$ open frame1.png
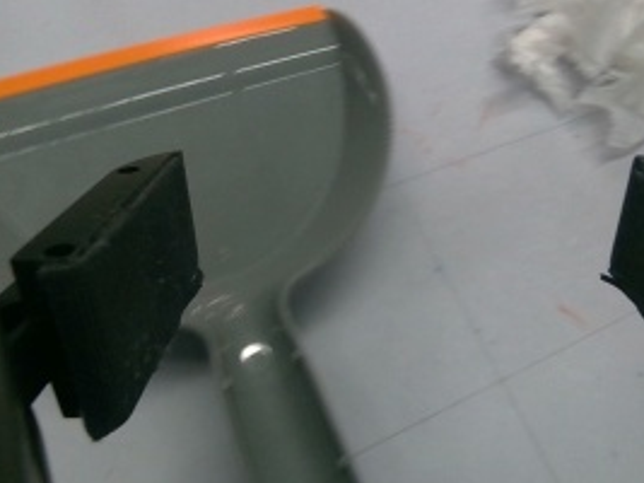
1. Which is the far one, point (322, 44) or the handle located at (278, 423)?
point (322, 44)
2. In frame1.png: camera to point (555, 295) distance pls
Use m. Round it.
0.20 m
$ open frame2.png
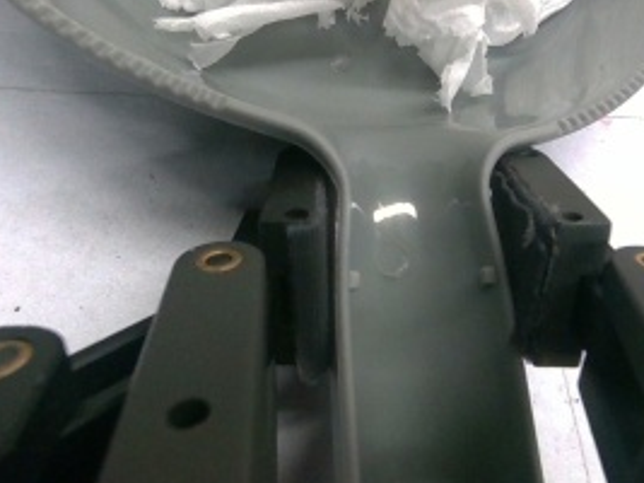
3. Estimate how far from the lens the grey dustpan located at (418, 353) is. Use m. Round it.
0.08 m
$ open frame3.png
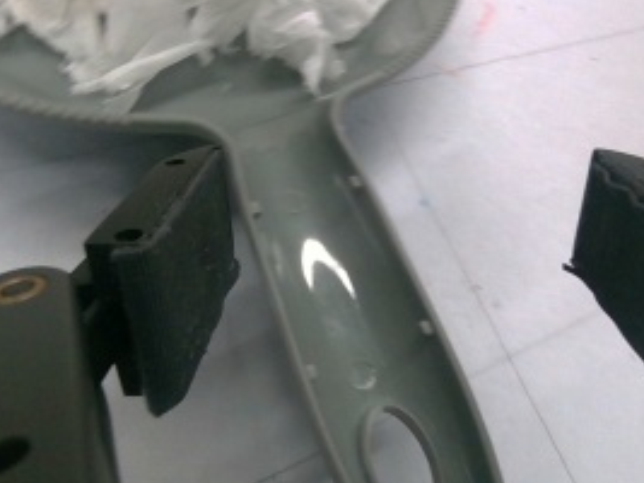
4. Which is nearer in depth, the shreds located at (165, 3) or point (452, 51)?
the shreds located at (165, 3)
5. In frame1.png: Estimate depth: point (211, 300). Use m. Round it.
0.20 m
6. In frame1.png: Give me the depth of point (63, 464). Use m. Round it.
0.18 m
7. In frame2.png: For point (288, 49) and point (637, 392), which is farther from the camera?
point (288, 49)
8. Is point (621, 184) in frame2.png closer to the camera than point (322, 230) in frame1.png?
yep
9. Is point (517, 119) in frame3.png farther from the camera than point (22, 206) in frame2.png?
yep
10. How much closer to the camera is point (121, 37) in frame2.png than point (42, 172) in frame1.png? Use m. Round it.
0.12 m
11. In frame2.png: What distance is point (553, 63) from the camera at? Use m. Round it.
0.12 m
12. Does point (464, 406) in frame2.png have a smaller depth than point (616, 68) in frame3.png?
yep
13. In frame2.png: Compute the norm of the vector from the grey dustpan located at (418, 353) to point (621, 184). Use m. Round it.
0.08 m
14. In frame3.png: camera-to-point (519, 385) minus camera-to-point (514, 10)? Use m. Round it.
-0.06 m
